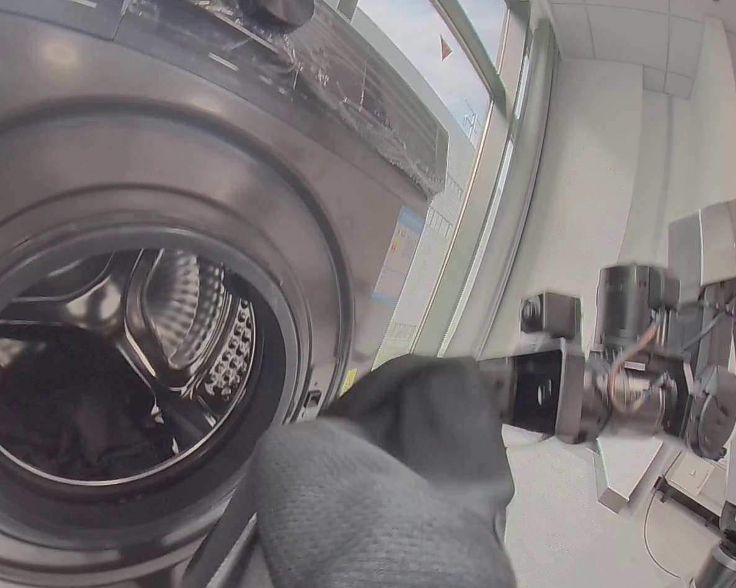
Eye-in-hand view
the camera and the spot at pixel (151, 106) less than 8 cm apart? Return a boolean.
Answer: false
Depth to the spot at pixel (454, 113), please. Round it. Reply in plain English.
Answer: It's 170 cm away.
If I'm looking through this camera, how far away is the spot at pixel (75, 193)? Round it. Reply in plain English.
Answer: Maybe 13 cm.
Check if the spot at pixel (33, 456) is closer to camera than the spot at pixel (525, 389). Return a boolean.
Answer: false
What is the distance between the spot at pixel (109, 317) and the spot at pixel (525, 389), measured point to point? Round it. Reply in plain English.
Answer: I'd say 52 cm.
is the camera less than 11 cm away from the spot at pixel (20, 441)
Return a boolean.
Answer: false
Tell me how far into the scene the spot at pixel (109, 317) sits, measured from the camera. Round it. Reply in plain English.
Answer: Maybe 38 cm.
How far is the spot at pixel (75, 193) located from the spot at pixel (33, 456)? Round it. Reply in plain English.
Answer: Just about 39 cm.
